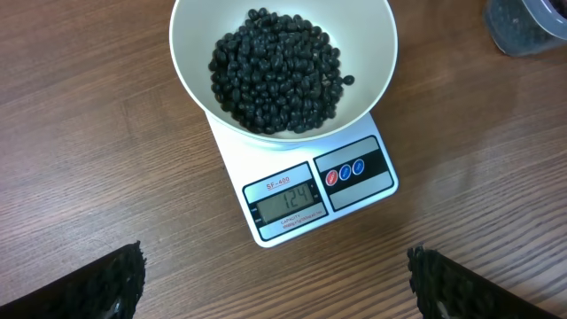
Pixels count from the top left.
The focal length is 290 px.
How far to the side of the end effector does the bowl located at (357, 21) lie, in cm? I'd say 6.4 cm right.
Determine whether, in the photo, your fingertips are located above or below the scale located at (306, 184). In the photo, the fingertips are below the scale located at (306, 184).
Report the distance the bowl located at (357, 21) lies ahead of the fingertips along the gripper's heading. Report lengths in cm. Roughly 20.8 cm ahead of the tips.
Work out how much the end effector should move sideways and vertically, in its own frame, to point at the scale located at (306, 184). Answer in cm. It's 2.0 cm right and 6.9 cm down in the gripper's frame.
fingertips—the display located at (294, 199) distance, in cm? Approximately 17.7 cm.
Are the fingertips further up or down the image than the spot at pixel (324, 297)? The fingertips are further up in the image.
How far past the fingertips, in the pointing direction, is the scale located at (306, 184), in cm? Approx. 16.5 cm.
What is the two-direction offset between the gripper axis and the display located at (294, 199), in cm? It's 0.9 cm right and 8.1 cm down.
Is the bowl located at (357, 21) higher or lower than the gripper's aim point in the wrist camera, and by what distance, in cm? Jog 7.1 cm up.
